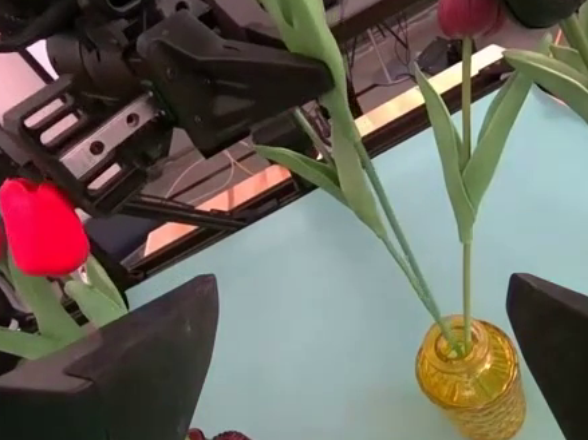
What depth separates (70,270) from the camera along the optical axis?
204mm

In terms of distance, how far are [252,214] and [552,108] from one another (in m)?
0.472

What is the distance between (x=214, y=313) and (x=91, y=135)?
4.57 inches

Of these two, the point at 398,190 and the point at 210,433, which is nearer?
the point at 210,433

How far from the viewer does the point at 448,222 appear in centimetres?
50.7

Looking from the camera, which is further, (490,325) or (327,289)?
(327,289)

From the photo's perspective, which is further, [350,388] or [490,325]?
[350,388]

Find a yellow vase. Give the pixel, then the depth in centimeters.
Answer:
(470, 376), 27.9 centimeters

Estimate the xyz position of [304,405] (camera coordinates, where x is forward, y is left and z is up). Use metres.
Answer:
(0.431, -0.012, -0.185)

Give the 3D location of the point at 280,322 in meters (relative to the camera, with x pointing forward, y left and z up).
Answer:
(0.529, 0.015, -0.125)

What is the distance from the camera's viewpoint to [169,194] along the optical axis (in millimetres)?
3220

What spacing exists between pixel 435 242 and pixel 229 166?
103.84 inches

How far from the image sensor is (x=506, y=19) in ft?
0.533

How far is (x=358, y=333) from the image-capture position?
460mm

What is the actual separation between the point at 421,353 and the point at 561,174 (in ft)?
1.002

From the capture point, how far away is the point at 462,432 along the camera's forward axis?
0.329 meters

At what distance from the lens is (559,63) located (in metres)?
0.169

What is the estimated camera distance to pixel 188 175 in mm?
3295
